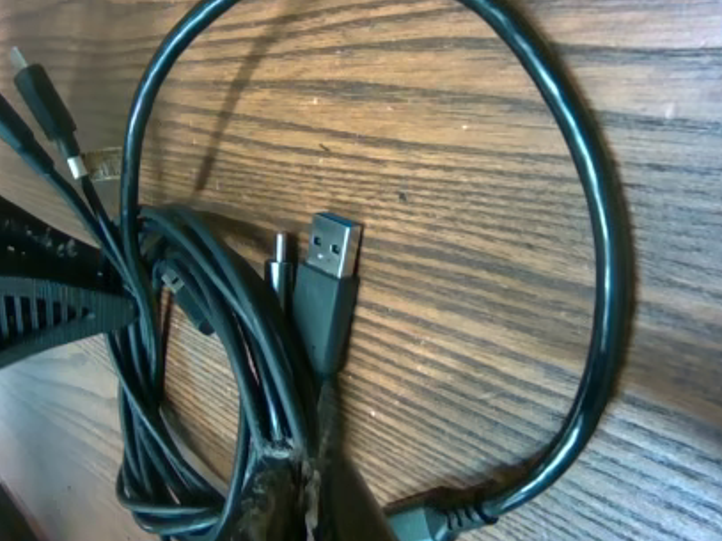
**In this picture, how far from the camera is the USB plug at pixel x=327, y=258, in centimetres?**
13.6cm

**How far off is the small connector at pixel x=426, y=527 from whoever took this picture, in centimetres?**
13.0cm

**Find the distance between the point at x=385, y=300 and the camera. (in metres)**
0.133m

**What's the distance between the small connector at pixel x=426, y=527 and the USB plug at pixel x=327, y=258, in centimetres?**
6.5cm

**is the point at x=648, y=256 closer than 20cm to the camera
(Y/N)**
Y

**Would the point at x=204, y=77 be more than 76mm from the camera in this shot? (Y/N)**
Y

